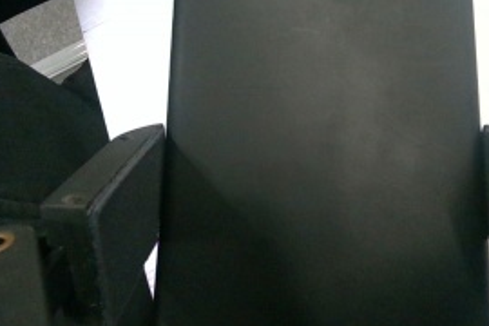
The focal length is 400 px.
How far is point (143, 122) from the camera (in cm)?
24.3
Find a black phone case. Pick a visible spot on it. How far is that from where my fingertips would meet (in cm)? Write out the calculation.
Where the fingertips would meet: at (314, 151), depth ≈ 11.2 cm
Black phone case: at (323, 250), depth ≈ 7.8 cm
Forward = object depth − fingertip depth = 7.8 − 11.2 = -3.4 cm
Right of the fingertips ≈ -0.1 cm
Down from the fingertips ≈ 1.8 cm
Total distance = √(forward² + right² + down²) = √((-3.4)² + (-0.1)² + 1.8²) = 3.8 cm
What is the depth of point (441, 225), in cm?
7.8
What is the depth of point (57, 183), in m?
0.232
